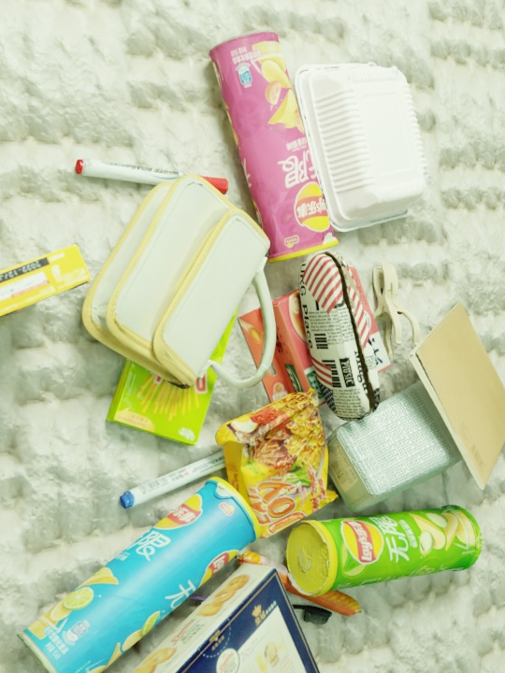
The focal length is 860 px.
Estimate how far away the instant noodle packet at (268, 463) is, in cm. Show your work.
Endpoints: (257, 409), (306, 517)
True span ≈ 11.4 cm
Span in pixels = √((306 - 257)² + (517 - 409)²) = 119 px
Distance = focal length · true span / span in pixels = 860 · 11.4 / 119 = 82.4 cm
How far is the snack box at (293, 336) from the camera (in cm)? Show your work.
Endpoints: (253, 361), (372, 312)
True span ≈ 13.0 cm
Span in pixels = √((372 - 253)² + (361 - 312)²) = 129 px
Distance = focal length · true span / span in pixels = 860 · 13.0 / 129 = 86.7 cm
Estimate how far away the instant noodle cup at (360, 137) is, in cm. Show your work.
Endpoints: (346, 63), (385, 221)
True span ≈ 17.0 cm
Span in pixels = √((385 - 346)² + (221 - 63)²) = 163 px
Distance = focal length · true span / span in pixels = 860 · 17.0 / 163 = 89.7 cm
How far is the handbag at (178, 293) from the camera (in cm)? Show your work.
Endpoints: (183, 174), (183, 387)
True span ≈ 19.0 cm
Span in pixels = 387 - 174 = 213 px
Distance = focal length · true span / span in pixels = 860 · 19.0 / 213 = 76.7 cm
